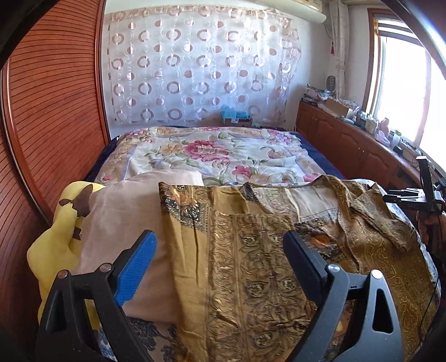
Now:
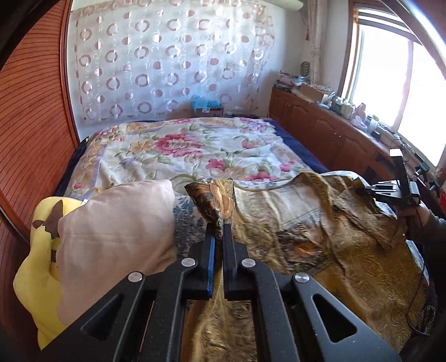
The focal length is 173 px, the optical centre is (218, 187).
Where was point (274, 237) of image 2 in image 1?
[293, 227]
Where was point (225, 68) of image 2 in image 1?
[254, 80]
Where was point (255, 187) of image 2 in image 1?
[278, 184]
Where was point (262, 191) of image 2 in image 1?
[284, 188]
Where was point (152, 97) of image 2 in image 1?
[182, 104]
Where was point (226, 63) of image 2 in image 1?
[255, 76]
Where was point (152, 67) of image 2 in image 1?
[183, 75]
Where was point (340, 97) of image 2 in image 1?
[364, 112]
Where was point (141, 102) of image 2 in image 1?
[171, 108]
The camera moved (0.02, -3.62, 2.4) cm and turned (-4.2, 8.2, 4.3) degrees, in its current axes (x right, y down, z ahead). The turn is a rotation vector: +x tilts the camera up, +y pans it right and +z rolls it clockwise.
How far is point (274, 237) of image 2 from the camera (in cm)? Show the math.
In image 1: (293, 227)
Lens distortion: too large to triangulate
Depth ~ 22.6 cm
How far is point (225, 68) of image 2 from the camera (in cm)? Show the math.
In image 1: (254, 80)
Lens distortion: too large to triangulate
Depth ~ 154.3 cm
